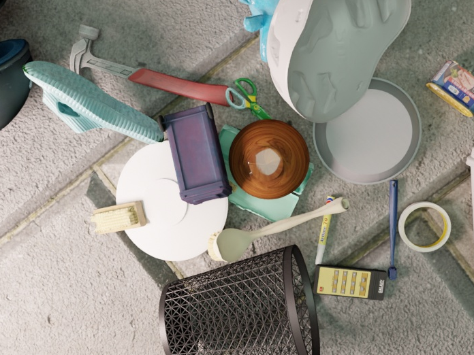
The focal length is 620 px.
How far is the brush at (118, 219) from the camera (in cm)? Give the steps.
Edge pixels: (91, 222), (144, 211)
Real size across the line of sight ≈ 10.2 cm
Size in the image = √((144 - 91)² + (222 - 211)²) = 54 px
Depth = focal length × real size / size in the image = 620 × 10.2 / 54 = 117.1 cm
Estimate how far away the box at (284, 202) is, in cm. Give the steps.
Edge pixels: (218, 135), (309, 178)
Real size across the line of sight ≈ 18.7 cm
Size in the image = √((309 - 218)² + (178 - 135)²) = 101 px
Depth = focal length × real size / size in the image = 620 × 18.7 / 101 = 114.8 cm
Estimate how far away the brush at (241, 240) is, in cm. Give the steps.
Edge pixels: (208, 253), (346, 199)
Real size across the line of sight ≈ 26.9 cm
Size in the image = √((346 - 208)² + (253 - 199)²) = 148 px
Depth = focal length × real size / size in the image = 620 × 26.9 / 148 = 112.7 cm
